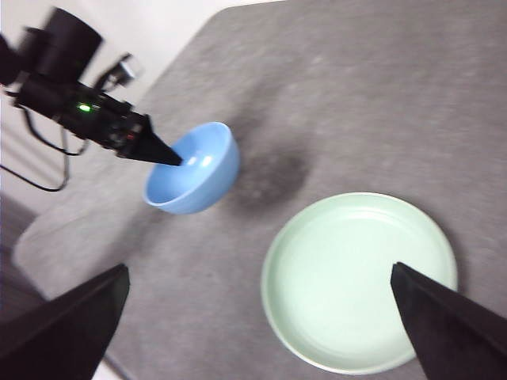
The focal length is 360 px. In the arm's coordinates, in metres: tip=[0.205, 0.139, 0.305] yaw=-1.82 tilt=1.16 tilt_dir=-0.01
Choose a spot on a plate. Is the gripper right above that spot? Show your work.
Plate: at (356, 281)
Going straight down, the gripper lands: below the image
Error right in the image ≈ -0.021 m
Error up in the image ≈ 0.129 m
Image right, in the arm's axes = (cos(yaw), sin(yaw)) = (cos(-1.82), sin(-1.82)) = (-0.247, -0.969)
Image up, in the arm's axes = (-sin(yaw), cos(yaw)) = (0.969, -0.247)
Move = error right × image right + error up × image up = -0.021 × (-0.247, -0.969) + 0.129 × (0.969, -0.247) = (0.130, -0.012) m
New position = tip + move = (0.205, 0.139) + (0.130, -0.012) = (0.335, 0.127) m
Distance to move = √(0.130² + (-0.012)²) = 0.131 m
Lined up (within 0.02 m)? 0.131 ≥ 0.02, so no
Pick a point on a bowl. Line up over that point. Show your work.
Bowl: at (197, 170)
Going straight down, the gripper lands: below the image
Error right in the image ≈ -0.196 m
Error up in the image ≈ 0.300 m
Image right, in the arm's axes = (cos(yaw), sin(yaw)) = (cos(-1.82), sin(-1.82)) = (-0.247, -0.969)
Image up, in the arm's axes = (-sin(yaw), cos(yaw)) = (0.969, -0.247)
Move = error right × image right + error up × image up = -0.196 × (-0.247, -0.969) + 0.300 × (0.969, -0.247) = (0.339, 0.116) m
New position = tip + move = (0.205, 0.139) + (0.339, 0.116) = (0.544, 0.255) m
Distance to move = √(0.339² + 0.116²) = 0.358 m
Lined up before moving (within 0.02 m)? 0.358 ≥ 0.02, so no
